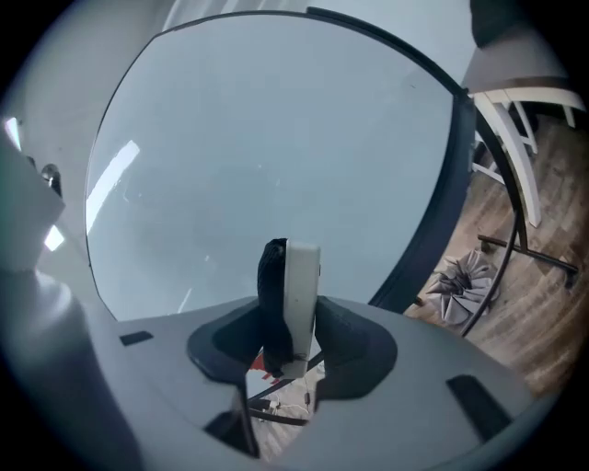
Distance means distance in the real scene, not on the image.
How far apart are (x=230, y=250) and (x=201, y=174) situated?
0.438 feet

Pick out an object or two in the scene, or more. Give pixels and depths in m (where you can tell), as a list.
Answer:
- board (276, 138)
- white chair (514, 129)
- eraser (292, 284): 0.086 m

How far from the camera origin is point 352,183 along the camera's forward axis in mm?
171

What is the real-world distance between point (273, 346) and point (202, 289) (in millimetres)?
197

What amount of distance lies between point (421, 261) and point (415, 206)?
0.269 ft

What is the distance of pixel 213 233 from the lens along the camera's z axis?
19.7 cm

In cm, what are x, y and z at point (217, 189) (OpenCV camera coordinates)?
(-11.6, -6.5, 18.9)

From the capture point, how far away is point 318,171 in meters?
0.174

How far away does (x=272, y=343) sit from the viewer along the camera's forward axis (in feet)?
0.277

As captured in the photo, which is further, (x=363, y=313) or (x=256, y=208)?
(x=256, y=208)

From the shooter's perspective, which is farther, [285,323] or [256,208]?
[256,208]

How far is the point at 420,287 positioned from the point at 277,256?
0.553ft

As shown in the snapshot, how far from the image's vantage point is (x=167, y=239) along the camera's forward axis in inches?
8.36

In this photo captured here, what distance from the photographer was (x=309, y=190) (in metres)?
0.178

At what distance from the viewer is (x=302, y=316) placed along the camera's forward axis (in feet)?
0.281

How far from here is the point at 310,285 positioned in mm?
87

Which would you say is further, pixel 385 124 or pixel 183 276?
pixel 183 276

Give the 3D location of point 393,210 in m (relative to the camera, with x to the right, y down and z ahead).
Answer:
(0.136, -0.030, 0.168)
